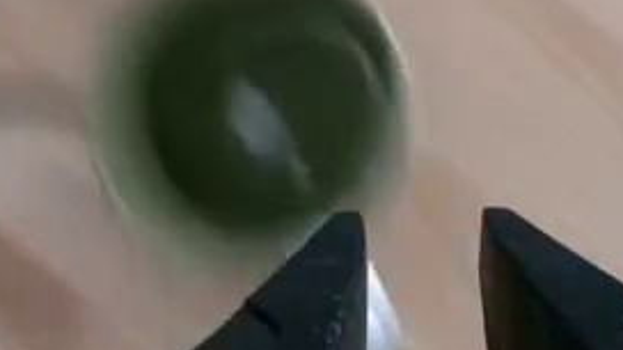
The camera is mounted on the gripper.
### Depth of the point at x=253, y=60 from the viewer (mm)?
Approximately 220 mm

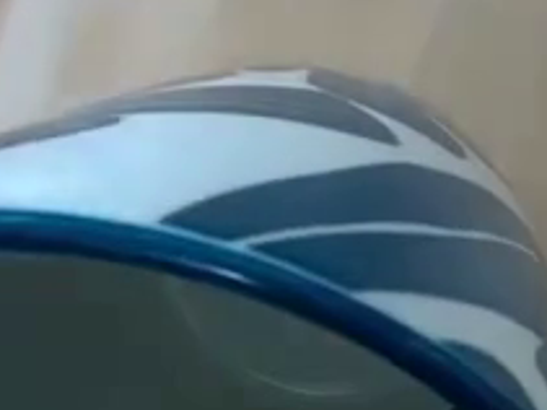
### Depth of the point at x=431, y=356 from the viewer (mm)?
Approximately 64 mm

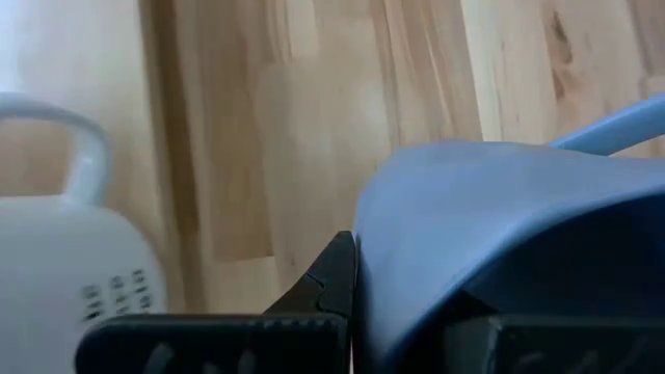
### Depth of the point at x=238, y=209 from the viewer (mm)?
Approximately 207 mm

